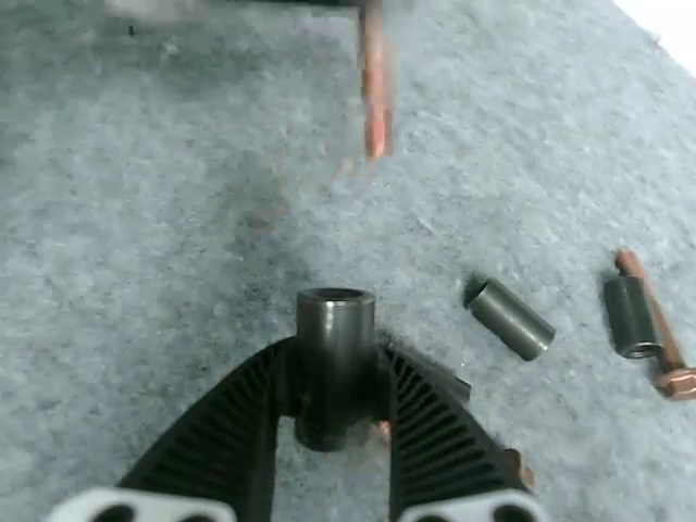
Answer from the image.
(1) Can you see whether the black sleeve at <335, 318> or pixel <315, 480> is farther from the camera? Reply in plain English.
Solution: I think pixel <315, 480>.
(2) Quick check: how far is pixel <336, 297> from pixel <216, 198>? [cm] Roughly is fine. Reply in plain English.
Solution: Roughly 10 cm.
(3) Pick the farther one: pixel <314, 384> or pixel <216, 198>. Reply in plain English.
Solution: The more distant is pixel <216, 198>.
(4) Please tell me the depth of pixel <103, 307> as seen from the camera. [cm] Roughly is fine. Reply in plain English.
Solution: 16 cm, roughly.
(5) what's the gap in depth from pixel <256, 375> to pixel <675, 337>
[cm] Roughly is fine. Reply in plain English.
Solution: Looks like 12 cm.
(6) Find the distance between pixel <336, 297> and the camera. [cm] Roughly is fine. Reply in plain English.
Solution: The camera is 12 cm from pixel <336, 297>.
(7) Find the distance between the black sleeve at <335, 318> and pixel <103, 307>. [cm] Roughly is fine. Reply in plain English.
Solution: Close to 9 cm.
